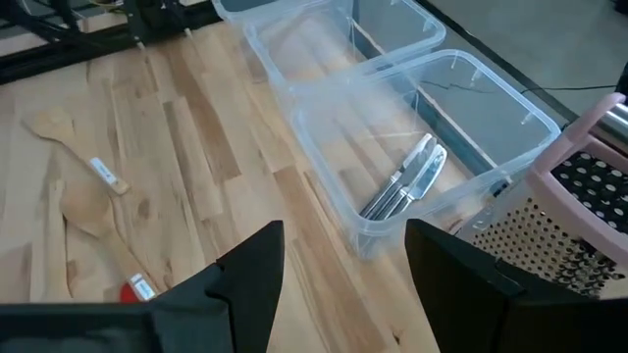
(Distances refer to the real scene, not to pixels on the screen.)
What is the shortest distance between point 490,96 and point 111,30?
0.80m

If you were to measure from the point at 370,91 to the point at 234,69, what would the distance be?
0.35m

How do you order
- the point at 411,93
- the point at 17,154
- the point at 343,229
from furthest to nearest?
the point at 17,154
the point at 411,93
the point at 343,229

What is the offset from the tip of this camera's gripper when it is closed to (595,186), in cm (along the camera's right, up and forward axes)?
(18.5, 1.2, 11.4)

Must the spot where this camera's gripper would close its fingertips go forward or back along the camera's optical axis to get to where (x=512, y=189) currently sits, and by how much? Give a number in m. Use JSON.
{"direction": "forward", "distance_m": 0.175}

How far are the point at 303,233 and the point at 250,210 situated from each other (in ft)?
0.29

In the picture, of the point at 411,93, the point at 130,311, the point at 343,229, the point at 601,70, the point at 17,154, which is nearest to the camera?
the point at 130,311

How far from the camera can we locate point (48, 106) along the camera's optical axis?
61.8 centimetres

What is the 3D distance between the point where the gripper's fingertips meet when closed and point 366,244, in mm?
331

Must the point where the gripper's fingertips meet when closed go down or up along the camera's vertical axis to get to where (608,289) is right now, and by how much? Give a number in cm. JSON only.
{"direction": "down", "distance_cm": 6.8}

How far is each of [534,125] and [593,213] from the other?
168 millimetres

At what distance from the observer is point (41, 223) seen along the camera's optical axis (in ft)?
1.56

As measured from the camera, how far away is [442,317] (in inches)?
3.22

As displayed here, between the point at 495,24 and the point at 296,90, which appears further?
the point at 495,24

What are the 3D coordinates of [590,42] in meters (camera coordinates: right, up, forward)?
(1.752, 0.875, 2.040)

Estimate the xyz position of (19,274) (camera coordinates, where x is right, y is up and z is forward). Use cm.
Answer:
(-41.3, -13.3, 43.2)

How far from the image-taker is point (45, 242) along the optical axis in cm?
45.6

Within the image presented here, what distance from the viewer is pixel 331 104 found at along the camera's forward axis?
397 mm

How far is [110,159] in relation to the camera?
1.765 feet

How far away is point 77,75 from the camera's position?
2.195 feet

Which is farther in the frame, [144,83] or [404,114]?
[144,83]

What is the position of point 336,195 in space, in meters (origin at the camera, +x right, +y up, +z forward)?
(0.016, -0.018, 0.307)

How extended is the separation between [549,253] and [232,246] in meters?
0.36

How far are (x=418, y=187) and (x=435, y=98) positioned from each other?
0.482 ft

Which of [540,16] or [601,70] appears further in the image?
[540,16]

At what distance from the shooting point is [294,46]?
0.58 metres

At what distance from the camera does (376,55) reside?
2.044 ft
